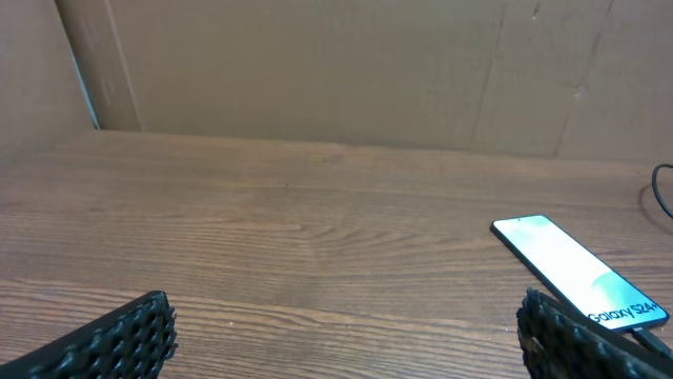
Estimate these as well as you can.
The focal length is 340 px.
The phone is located 33.2 cm from the end effector's fingertips.
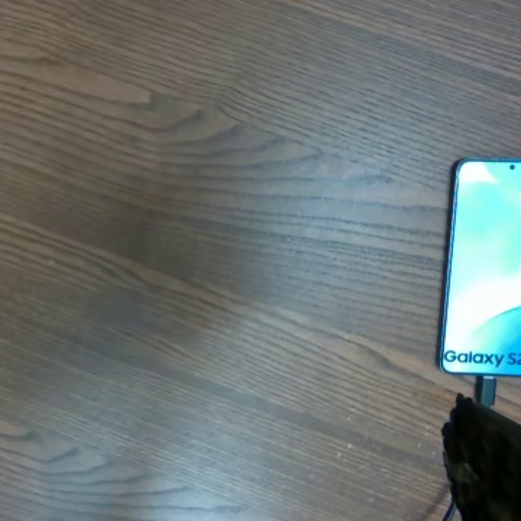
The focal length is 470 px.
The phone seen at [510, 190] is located 33.4 cm from the end effector's fingertips.
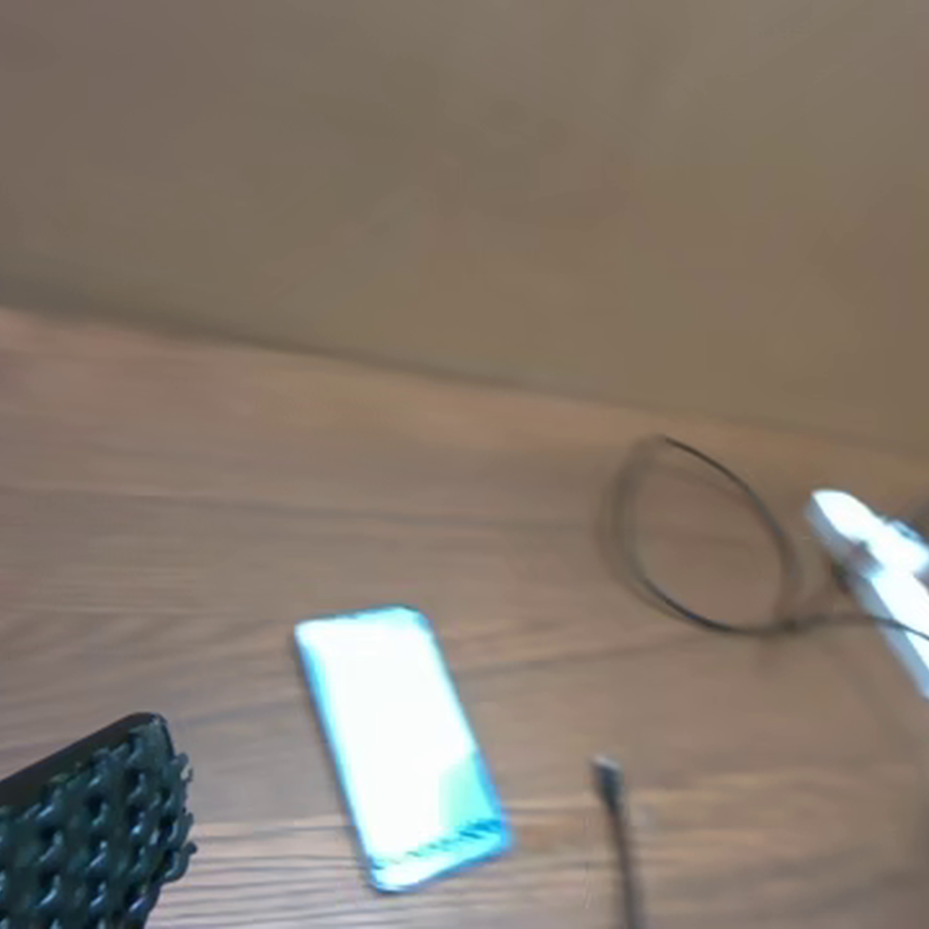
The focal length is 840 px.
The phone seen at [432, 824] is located 37.9 cm from the end effector's fingertips.
